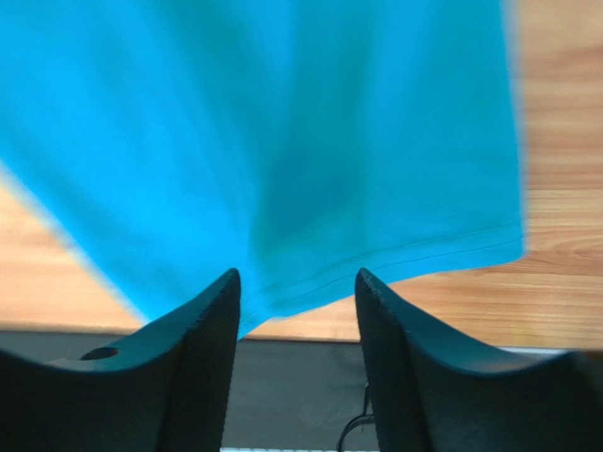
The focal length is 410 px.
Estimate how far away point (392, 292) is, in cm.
11.5
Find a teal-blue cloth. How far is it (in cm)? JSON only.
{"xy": [269, 137], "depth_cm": 16.3}
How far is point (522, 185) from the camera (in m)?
0.178
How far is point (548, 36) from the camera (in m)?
0.143
